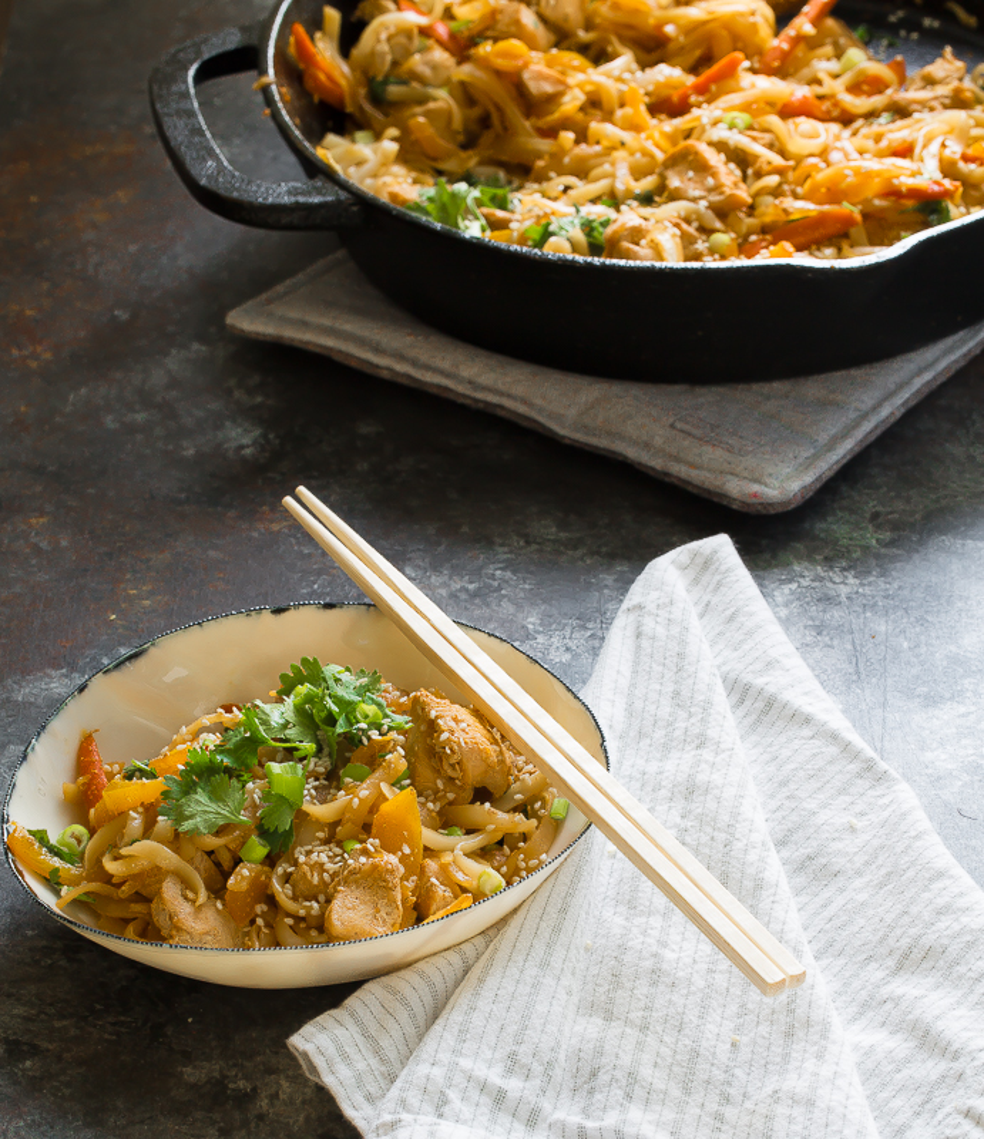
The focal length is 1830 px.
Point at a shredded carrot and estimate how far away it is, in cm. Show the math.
Position in the image: (318, 69)
Edge pixels: (291, 26), (342, 110)
Span in pixels = √((342 - 291)² + (110 - 26)²) = 98 px
Actual span ≈ 4.7 cm
Distance from the camera = focal length · actual span / span in pixels = 1830 · 4.7 / 98 = 87.8 cm
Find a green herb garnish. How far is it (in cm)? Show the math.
Position in the image: (460, 204)
Edge pixels: (406, 207), (511, 202)
Span in pixels = √((511 - 406)² + (207 - 202)²) = 105 px
Actual span ≈ 4.4 cm
Distance from the camera = focal length · actual span / span in pixels = 1830 · 4.4 / 105 = 76.7 cm
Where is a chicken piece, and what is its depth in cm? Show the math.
Position in the image: (453, 751)
Edge pixels: (410, 698), (496, 798)
Span in pixels = √((496 - 410)² + (798 - 698)²) = 132 px
Actual span ≈ 3.9 cm
Distance from the camera = focal length · actual span / span in pixels = 1830 · 3.9 / 132 = 54.1 cm
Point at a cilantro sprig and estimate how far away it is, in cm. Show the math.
Position in the image: (286, 731)
Edge pixels: (173, 822), (380, 676)
Span in pixels = √((380 - 173)² + (822 - 676)²) = 253 px
Actual span ≈ 7.4 cm
Distance from the camera = focal length · actual span / span in pixels = 1830 · 7.4 / 253 = 53.5 cm
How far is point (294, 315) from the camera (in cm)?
82.7
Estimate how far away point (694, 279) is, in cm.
67.8
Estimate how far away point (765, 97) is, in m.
0.85
